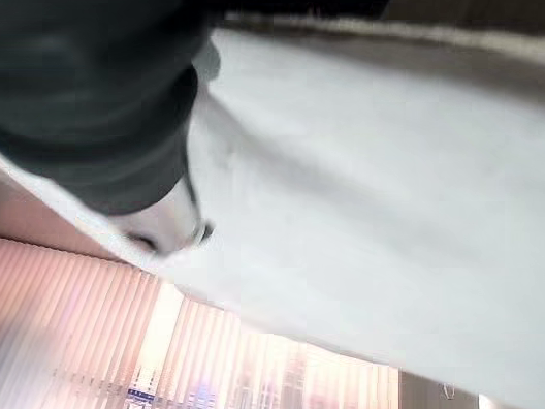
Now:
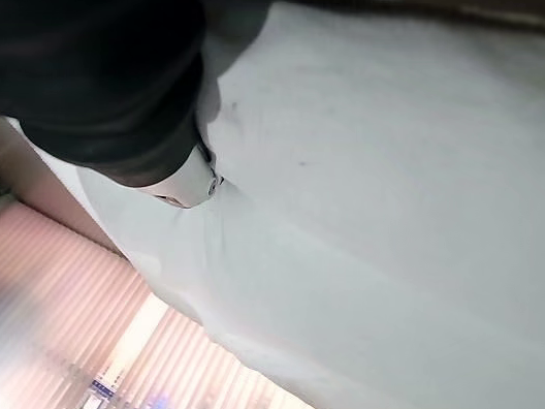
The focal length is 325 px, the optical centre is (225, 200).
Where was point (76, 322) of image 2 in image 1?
[92, 339]
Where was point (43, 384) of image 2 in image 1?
out of view
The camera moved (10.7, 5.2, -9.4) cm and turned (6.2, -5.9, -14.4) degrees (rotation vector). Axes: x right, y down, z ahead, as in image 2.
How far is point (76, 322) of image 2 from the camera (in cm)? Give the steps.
Match in image 1: (92, 339)
Lens distortion: small
Corrected for the turn = (92, 339) rotated by (-6.2, 5.9, 14.4) degrees = (90, 341)
Disparity in y = 341 - 322 = 19 px
Pixels from centre = 341 - 200 = 141 px
Depth = (focal length * move down - pixels from centre * move ahead) / disparity = (325 * 5.2 - 141 * (-9.4)) / 19 = (1690 - (-1325.4)) / 19 = 3015.4 / 19 = 158.7 cm
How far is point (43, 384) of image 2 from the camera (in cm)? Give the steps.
Match in image 1: out of view, so can't triangulate
Depth: about 146.0 cm
